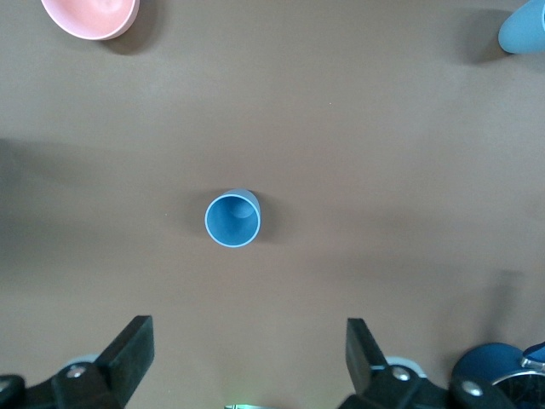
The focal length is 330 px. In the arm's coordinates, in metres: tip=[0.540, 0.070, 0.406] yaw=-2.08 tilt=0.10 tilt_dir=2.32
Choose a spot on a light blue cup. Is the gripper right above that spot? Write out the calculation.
Light blue cup: at (233, 215)
Spot straight below the gripper: (272, 191)
Offset right in the picture: about -0.069 m
Offset up in the picture: about -0.041 m
Picture right, in the arm's axes = (cos(yaw), sin(yaw)) = (cos(-2.08), sin(-2.08)) = (-0.487, -0.873)
Picture up, in the arm's axes = (-sin(yaw), cos(yaw)) = (0.873, -0.487)
Move = offset right * picture right + offset up * picture up = -0.069 * (-0.487, -0.873) + (-0.041) * (0.873, -0.487) = (-0.002, 0.080) m
New position = tip + move = (0.540, 0.070) + (-0.002, 0.080) = (0.538, 0.150) m
Length of the move = sqrt((-0.002)^2 + 0.080^2) = 0.080 m
Lined up (within 0.02 m)? 0.080 >= 0.02, so no
